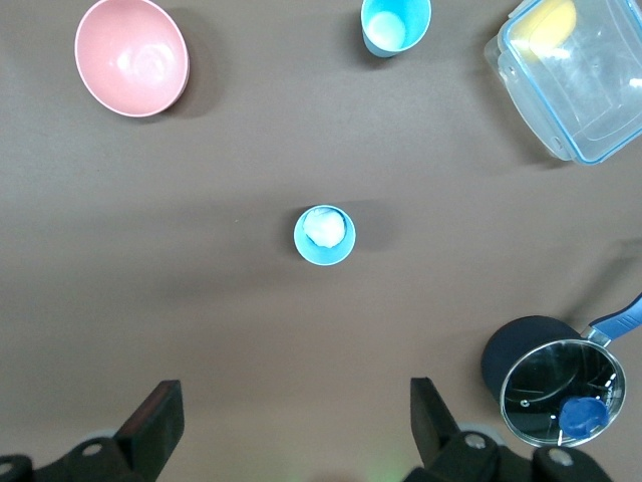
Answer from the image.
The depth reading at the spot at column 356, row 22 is 50 cm.
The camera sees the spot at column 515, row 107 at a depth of 52 cm.
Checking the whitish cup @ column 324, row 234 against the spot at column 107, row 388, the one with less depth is the whitish cup @ column 324, row 234.
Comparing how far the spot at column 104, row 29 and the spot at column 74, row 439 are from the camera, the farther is the spot at column 74, row 439.
